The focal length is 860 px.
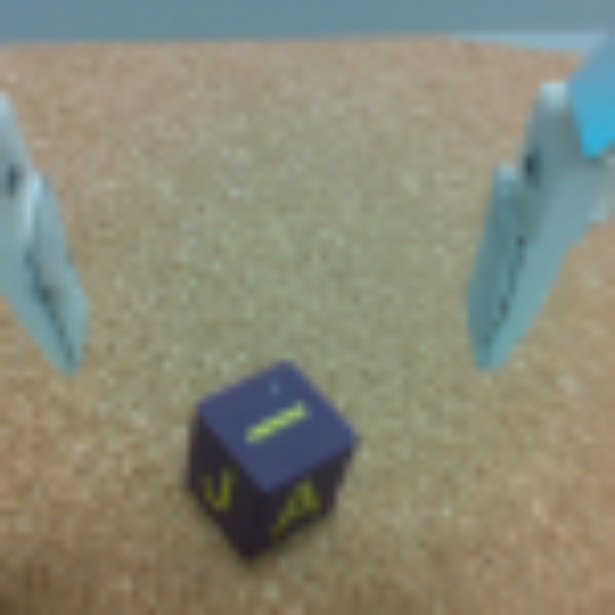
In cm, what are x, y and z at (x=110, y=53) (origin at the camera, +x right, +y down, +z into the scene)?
(-9.2, -11.9, 40.7)

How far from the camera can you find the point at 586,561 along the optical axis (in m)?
0.257

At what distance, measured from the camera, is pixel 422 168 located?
0.390 m

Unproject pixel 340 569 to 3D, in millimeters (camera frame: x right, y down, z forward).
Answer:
(9, 74, 242)

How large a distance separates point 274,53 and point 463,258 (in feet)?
0.521

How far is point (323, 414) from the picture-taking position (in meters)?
0.231

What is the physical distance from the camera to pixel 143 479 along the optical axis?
0.252 metres

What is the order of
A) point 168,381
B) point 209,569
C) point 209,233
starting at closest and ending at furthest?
point 209,569 < point 168,381 < point 209,233

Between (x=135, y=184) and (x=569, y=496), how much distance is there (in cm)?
20.1

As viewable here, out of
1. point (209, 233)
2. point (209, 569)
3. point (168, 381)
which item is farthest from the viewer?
point (209, 233)

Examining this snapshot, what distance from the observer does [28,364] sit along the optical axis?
27.4cm

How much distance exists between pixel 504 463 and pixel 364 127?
0.187 m

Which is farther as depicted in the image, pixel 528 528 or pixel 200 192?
pixel 200 192

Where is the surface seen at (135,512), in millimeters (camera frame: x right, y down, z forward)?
(-49, 58, 245)

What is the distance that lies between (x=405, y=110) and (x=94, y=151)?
0.502 feet

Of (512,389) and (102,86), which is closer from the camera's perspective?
(512,389)

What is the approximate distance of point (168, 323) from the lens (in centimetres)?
29.8

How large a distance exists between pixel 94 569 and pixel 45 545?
1.5cm

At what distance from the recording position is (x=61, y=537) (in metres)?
0.236

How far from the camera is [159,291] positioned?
308 millimetres

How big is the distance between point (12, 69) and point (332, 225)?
6.37 inches

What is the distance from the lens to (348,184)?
37.1cm
